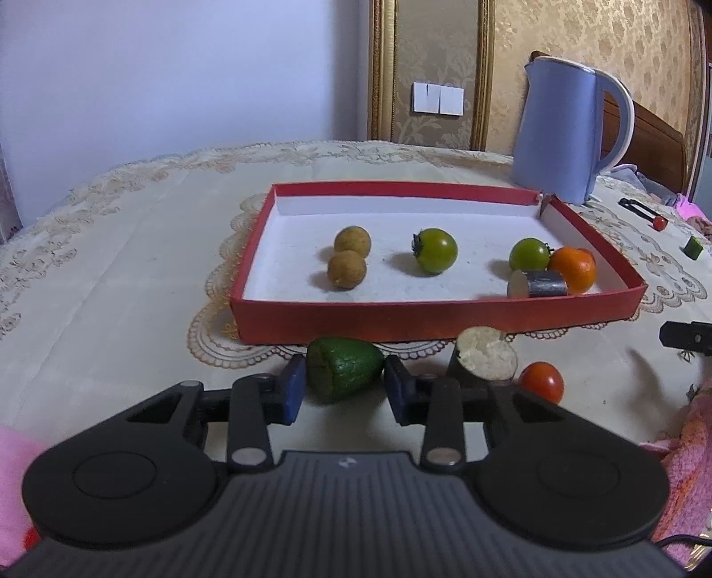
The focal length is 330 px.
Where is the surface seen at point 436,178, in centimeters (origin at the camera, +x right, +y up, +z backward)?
(13.0, 15.0, -45.5)

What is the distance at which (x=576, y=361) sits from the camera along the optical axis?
17.3cm

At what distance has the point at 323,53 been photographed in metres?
0.768

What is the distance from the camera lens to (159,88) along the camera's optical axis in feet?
2.269

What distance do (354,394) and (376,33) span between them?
0.880 metres

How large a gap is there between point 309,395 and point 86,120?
1.033 metres

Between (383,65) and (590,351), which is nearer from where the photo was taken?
(590,351)

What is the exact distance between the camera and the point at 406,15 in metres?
0.678

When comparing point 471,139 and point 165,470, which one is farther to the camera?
point 471,139

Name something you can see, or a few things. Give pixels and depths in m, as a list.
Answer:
- red tray (436,314): 0.174 m
- red tomato (541,381): 0.140 m
- cut stub (485,358): 0.143 m

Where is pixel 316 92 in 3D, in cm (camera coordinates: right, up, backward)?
(-8.7, 53.5, -83.1)

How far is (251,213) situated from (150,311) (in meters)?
0.167

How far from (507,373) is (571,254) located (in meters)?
0.147

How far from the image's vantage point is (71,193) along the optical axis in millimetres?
459

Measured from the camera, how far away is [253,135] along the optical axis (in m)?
0.849

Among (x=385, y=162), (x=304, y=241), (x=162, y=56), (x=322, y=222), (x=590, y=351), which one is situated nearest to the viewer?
(x=590, y=351)

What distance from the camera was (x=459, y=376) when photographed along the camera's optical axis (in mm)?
142

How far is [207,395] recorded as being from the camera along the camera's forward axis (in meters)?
0.091
